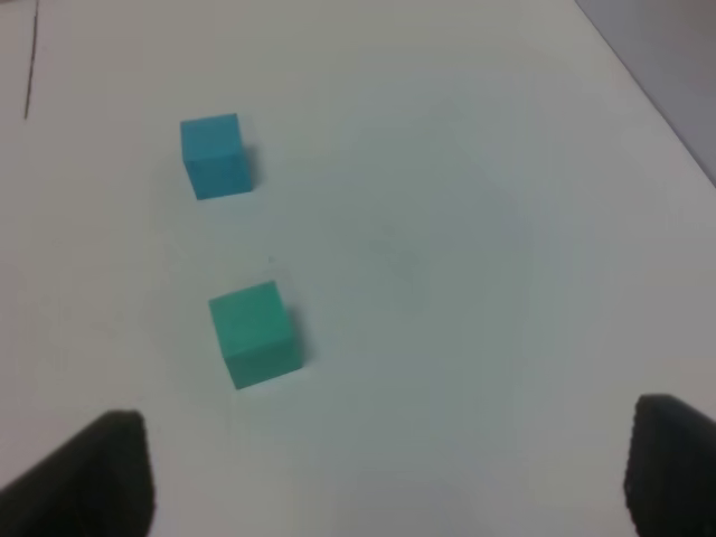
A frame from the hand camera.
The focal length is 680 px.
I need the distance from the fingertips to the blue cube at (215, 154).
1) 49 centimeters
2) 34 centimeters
2
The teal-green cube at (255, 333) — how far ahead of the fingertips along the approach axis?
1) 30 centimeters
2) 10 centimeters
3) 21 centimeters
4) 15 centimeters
3
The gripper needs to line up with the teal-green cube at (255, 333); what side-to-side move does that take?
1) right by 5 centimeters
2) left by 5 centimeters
2
